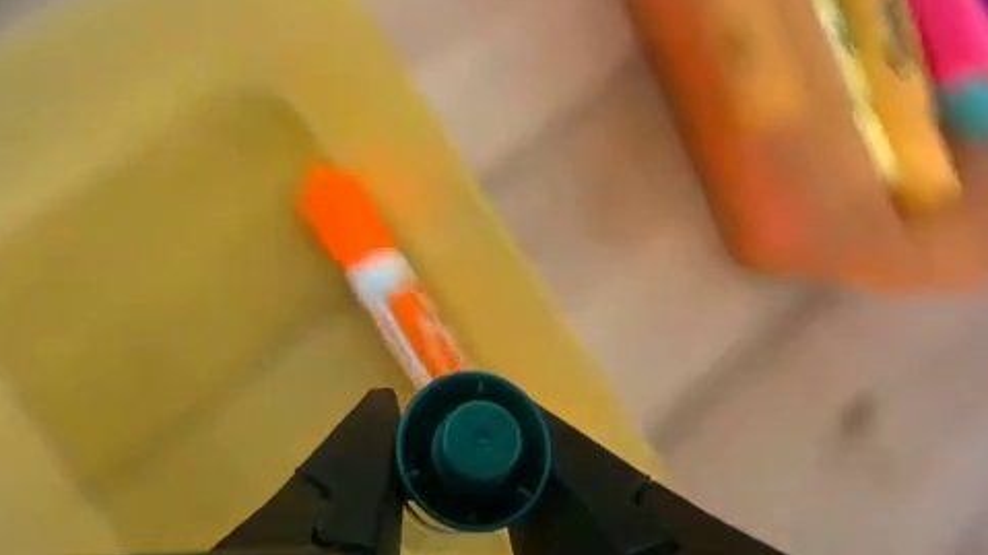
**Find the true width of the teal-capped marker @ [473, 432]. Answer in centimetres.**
about 1.9 centimeters

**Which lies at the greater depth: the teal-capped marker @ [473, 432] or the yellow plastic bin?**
the yellow plastic bin

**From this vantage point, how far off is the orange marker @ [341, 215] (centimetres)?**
about 18.3 centimeters

